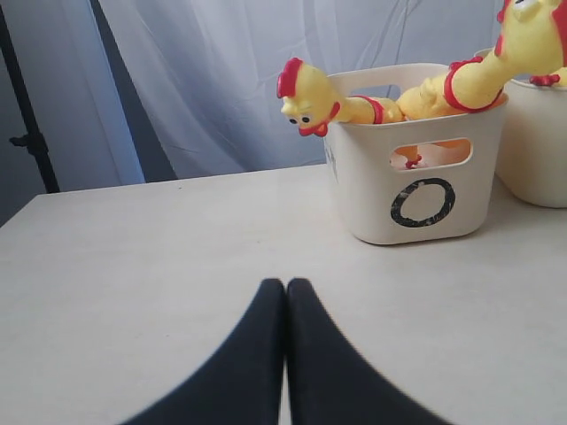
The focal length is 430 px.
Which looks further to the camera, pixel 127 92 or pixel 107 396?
pixel 127 92

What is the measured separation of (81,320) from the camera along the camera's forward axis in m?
0.432

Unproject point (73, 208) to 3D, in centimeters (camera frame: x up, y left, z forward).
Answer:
(-2.4, 31.3, 66.1)

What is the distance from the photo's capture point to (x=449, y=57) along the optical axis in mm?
743

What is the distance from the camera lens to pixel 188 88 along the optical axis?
88.2cm

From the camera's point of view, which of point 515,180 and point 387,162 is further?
point 515,180

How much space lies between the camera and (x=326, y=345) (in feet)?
0.269

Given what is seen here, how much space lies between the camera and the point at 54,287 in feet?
1.596

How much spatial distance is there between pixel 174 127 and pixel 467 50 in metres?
0.598

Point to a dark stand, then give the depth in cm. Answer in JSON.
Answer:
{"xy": [31, 134], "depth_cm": 79.8}

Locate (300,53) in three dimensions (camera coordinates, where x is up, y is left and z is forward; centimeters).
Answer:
(24.2, -3.2, 76.3)

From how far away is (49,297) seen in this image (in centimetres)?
47.1

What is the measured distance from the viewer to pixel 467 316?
37.5 centimetres

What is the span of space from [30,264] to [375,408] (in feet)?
1.885

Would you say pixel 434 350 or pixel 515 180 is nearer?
pixel 434 350

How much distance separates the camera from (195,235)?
548 millimetres

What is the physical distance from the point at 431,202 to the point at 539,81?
0.530 ft

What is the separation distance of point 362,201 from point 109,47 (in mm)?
718
